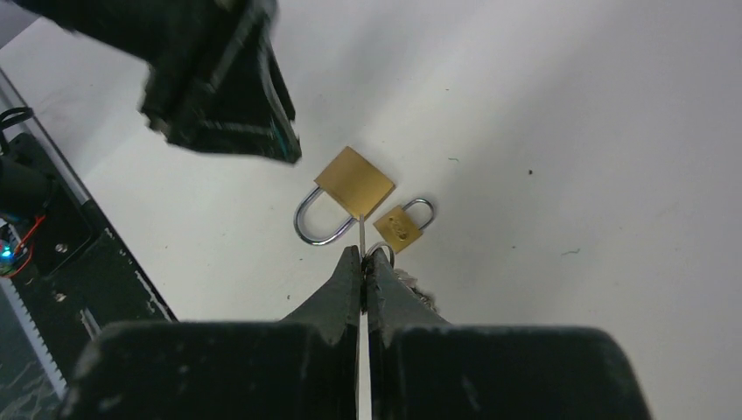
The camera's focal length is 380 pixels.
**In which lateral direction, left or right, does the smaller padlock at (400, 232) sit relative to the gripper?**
right

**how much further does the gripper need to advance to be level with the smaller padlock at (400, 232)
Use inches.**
5.1

